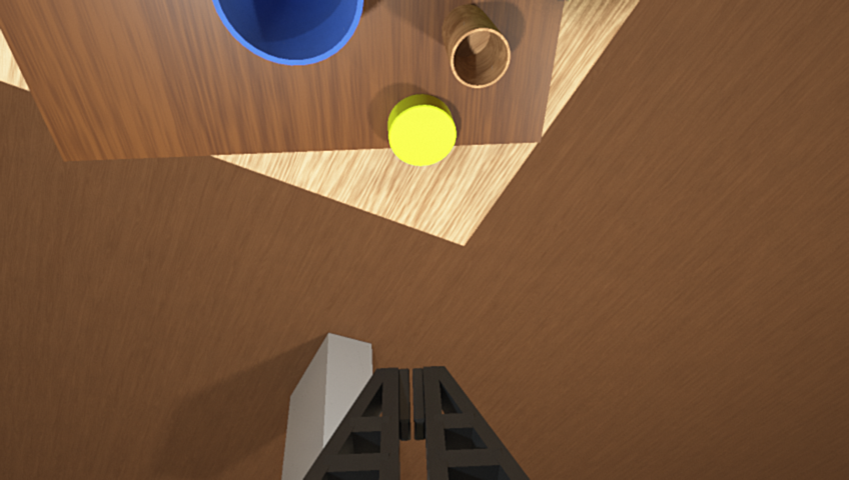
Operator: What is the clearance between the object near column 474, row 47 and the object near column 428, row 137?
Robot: 0.036 m
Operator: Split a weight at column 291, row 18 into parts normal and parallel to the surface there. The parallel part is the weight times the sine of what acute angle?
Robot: 81 deg
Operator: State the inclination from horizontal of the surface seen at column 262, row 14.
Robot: 81 deg
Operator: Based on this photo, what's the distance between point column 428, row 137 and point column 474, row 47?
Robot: 0.073 m
